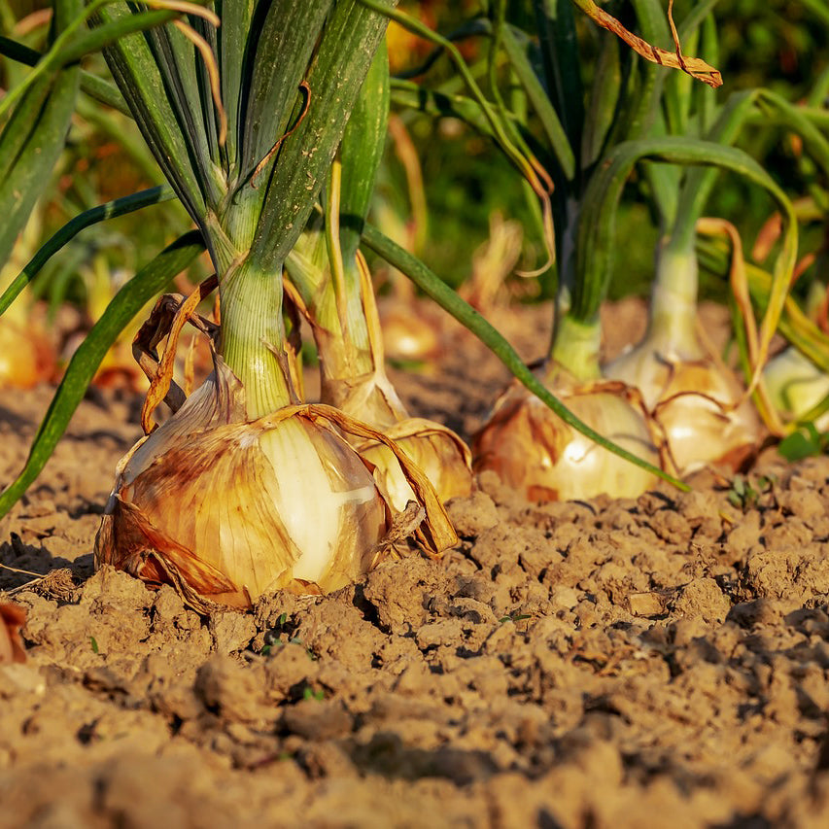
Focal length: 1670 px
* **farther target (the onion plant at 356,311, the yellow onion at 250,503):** the onion plant
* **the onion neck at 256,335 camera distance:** 0.524m
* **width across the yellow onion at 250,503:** 0.100m
